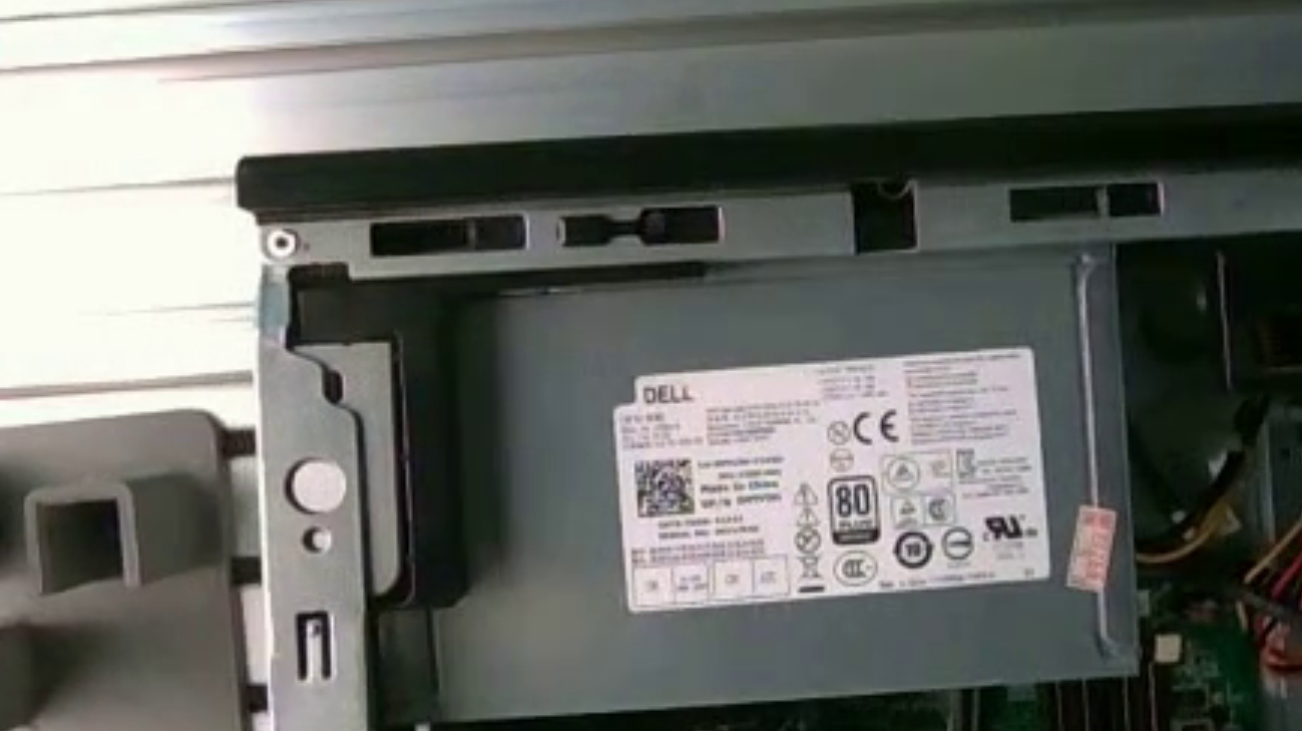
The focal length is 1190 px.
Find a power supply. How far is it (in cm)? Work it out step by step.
Location: (741, 533)
Opposite edges: (464, 502), (1124, 459)
Span in pixels = √((1124 - 464)² + (502 - 459)²) = 661 px
Actual span ≈ 12.0 cm
Depth = focal length · actual span / span in pixels = 1190 · 12.0 / 661 = 21.6 cm
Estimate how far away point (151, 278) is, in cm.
36.9
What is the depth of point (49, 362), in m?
0.37
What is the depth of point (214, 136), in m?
0.37
